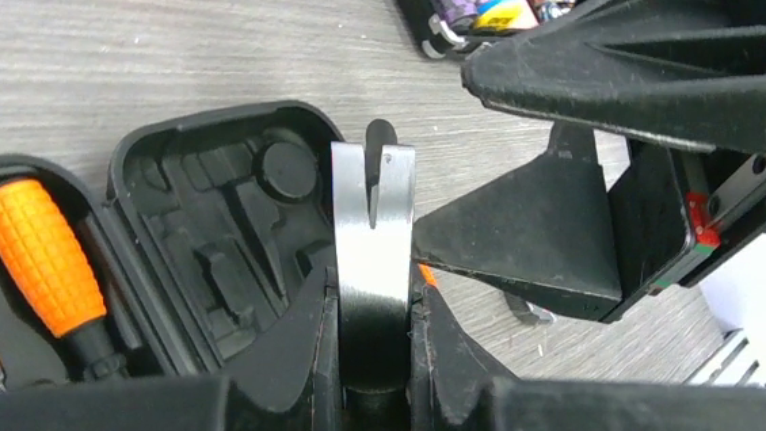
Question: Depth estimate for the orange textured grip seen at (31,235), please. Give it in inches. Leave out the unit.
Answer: 8.8

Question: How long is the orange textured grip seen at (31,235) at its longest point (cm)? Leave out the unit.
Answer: 6.2

